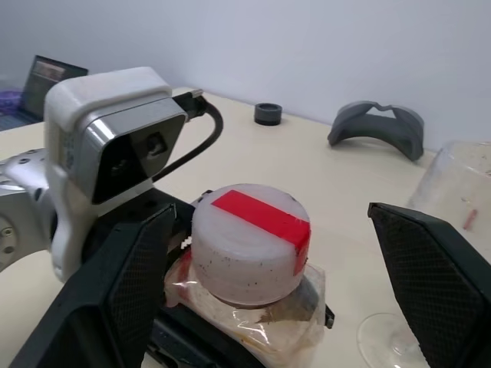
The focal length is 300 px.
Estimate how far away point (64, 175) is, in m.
0.123
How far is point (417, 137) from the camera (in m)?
0.537
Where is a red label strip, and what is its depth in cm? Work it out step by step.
Pixel: (265, 216)
Opposite edges: (233, 190), (306, 252)
Apparent span = √((306 − 233)² + (252 − 190)²) = 96 px
True span ≈ 3.4 cm
Distance from the camera = focal length × true span ÷ apparent span = 300 × 3.4 ÷ 96 = 10.6 cm
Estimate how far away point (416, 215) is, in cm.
8.2
